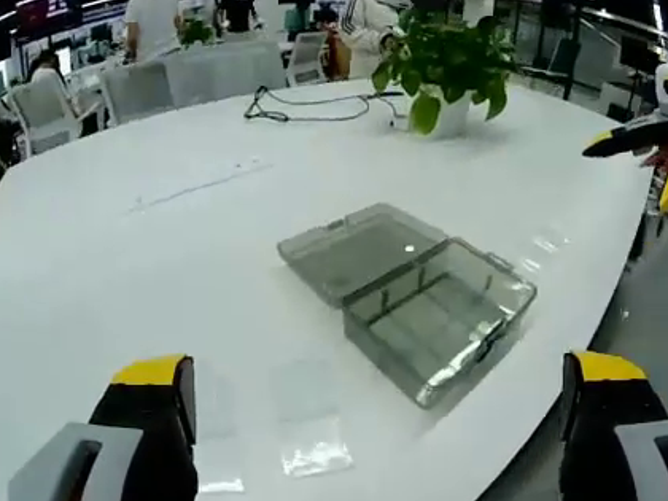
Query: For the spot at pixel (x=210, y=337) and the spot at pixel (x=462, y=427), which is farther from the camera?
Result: the spot at pixel (x=210, y=337)
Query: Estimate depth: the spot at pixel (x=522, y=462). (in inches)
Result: 7.3 inches
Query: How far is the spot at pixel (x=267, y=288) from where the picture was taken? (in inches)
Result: 12.8 inches
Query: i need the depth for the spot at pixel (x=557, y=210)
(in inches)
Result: 16.0 inches
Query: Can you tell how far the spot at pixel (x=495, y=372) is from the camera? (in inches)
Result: 9.6 inches
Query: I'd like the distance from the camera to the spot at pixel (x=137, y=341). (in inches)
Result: 10.8 inches
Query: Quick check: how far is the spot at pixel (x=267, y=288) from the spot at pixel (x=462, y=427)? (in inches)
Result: 8.4 inches
